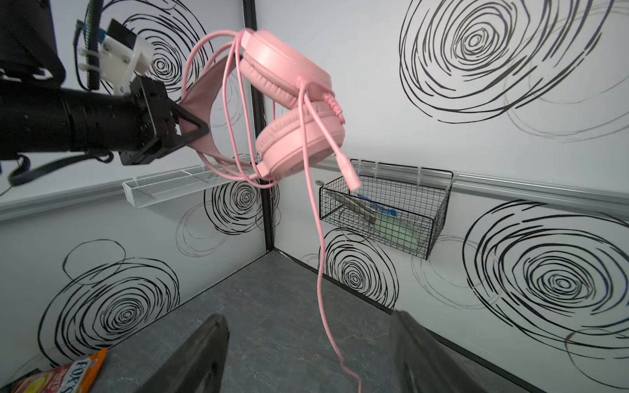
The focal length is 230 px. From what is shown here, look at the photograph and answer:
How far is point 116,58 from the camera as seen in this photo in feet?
0.824

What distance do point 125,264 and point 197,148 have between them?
1.861ft

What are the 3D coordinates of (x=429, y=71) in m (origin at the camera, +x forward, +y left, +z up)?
(0.514, -0.258, 0.264)

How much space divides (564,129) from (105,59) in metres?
0.698

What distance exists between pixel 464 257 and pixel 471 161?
0.227 metres

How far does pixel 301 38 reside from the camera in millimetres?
697

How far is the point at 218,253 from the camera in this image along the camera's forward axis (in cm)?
87.4

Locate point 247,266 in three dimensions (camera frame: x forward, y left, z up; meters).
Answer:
(0.907, 0.273, -0.266)

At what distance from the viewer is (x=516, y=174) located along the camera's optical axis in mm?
465

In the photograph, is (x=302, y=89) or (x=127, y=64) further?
(x=127, y=64)

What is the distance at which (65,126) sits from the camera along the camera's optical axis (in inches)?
7.65

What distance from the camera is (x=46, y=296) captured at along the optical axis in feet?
1.724

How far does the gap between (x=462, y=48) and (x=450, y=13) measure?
7.1 centimetres

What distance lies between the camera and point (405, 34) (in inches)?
20.56

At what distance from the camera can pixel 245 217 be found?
3.092 feet

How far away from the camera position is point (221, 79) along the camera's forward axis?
0.290 m

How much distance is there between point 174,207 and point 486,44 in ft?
2.922

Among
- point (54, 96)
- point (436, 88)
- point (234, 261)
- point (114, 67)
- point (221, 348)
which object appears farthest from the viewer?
point (234, 261)

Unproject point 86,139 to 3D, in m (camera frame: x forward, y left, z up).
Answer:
(0.208, 0.219, 0.052)

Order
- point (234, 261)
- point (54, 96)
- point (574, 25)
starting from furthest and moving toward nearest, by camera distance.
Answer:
point (234, 261) → point (574, 25) → point (54, 96)

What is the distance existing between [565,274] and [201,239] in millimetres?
975

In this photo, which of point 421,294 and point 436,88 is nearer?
point 436,88

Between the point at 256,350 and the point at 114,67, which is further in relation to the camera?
the point at 256,350
